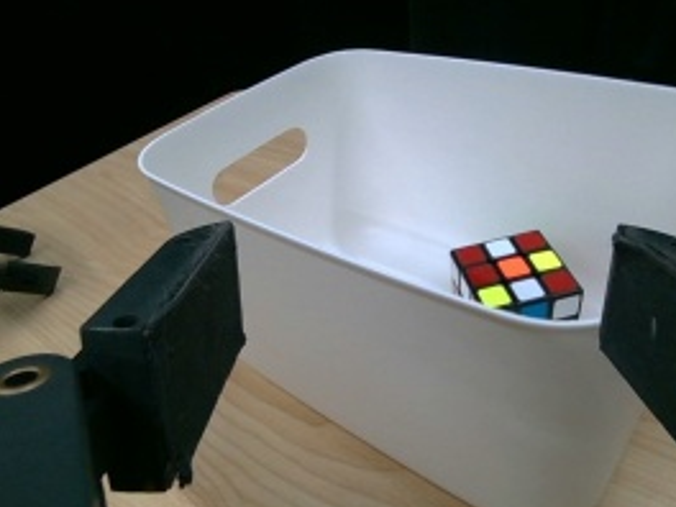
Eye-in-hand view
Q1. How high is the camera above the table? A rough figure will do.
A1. Approximately 0.27 m

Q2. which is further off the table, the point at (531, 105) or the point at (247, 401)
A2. The point at (531, 105)

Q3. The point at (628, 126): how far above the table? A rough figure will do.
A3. Approximately 0.12 m

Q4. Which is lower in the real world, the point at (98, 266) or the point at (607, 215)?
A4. The point at (98, 266)

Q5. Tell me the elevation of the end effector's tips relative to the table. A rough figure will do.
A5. Approximately 0.19 m

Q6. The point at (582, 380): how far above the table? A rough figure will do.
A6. Approximately 0.12 m

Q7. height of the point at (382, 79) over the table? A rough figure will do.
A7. Approximately 0.13 m

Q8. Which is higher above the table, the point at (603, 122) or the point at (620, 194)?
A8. The point at (603, 122)

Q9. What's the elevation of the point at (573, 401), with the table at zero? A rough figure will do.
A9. Approximately 0.11 m

